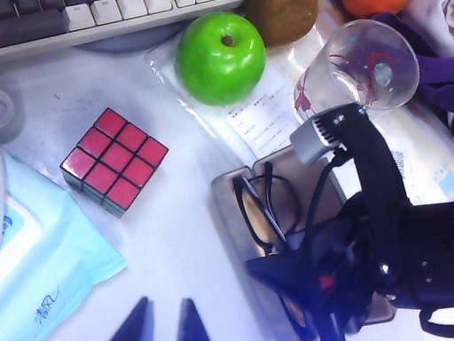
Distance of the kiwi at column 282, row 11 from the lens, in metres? Estimated at 0.371 metres.
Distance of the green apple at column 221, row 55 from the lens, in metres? Estimated at 0.329 metres.
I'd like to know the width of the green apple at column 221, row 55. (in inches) Roughly 3.0 inches.
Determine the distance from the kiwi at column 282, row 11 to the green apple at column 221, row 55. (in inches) Just about 3.4 inches.
